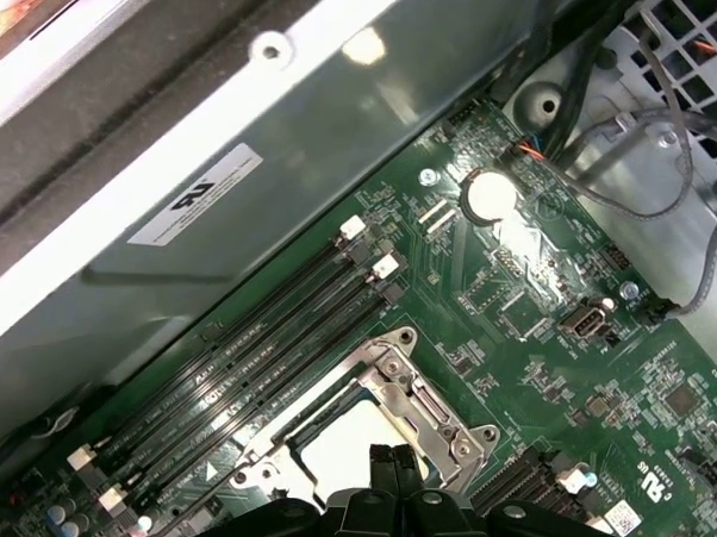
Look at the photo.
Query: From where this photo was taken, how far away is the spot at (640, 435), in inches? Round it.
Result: 8
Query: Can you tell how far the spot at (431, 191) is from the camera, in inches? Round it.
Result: 8
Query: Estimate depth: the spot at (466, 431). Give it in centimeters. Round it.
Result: 20
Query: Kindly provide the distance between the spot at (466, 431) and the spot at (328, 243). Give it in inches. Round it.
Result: 4
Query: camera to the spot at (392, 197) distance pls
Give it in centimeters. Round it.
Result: 21
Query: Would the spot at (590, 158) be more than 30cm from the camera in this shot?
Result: no
